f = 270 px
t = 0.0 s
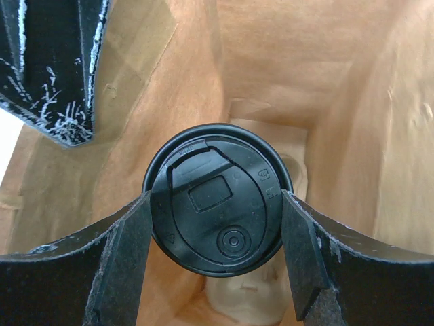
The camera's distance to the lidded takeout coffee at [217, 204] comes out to fourteen centimetres.
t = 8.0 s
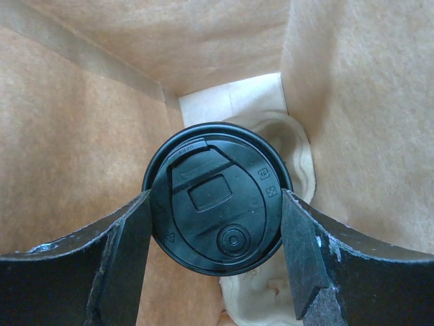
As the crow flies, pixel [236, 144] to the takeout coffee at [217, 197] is three centimetres.
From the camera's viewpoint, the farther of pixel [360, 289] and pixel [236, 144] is pixel [236, 144].
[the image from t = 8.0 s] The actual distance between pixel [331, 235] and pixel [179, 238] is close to eight centimetres.
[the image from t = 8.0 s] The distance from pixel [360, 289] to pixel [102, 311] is seven centimetres.
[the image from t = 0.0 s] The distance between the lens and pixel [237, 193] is fourteen centimetres.
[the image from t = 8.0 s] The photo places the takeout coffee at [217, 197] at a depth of fourteen centimetres.
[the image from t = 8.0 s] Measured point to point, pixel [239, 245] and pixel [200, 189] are four centimetres apart.
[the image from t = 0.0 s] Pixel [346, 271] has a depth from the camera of seven centimetres.
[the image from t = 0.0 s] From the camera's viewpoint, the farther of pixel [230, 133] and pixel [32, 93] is pixel [230, 133].
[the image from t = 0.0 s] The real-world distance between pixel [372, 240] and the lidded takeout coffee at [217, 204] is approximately eight centimetres.
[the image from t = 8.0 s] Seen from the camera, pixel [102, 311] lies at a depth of eight centimetres.
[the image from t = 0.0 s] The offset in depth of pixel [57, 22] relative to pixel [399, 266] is three centimetres.
